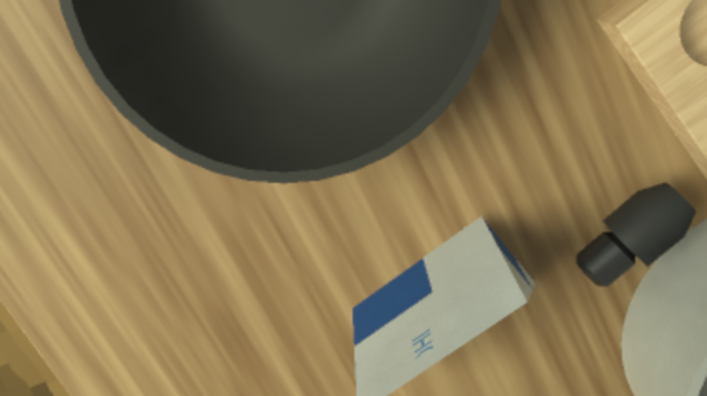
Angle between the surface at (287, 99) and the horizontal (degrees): 42
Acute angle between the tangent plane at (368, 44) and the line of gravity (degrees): 58
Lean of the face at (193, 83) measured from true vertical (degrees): 42
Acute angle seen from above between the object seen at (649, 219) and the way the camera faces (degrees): 49
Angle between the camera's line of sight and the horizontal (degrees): 70
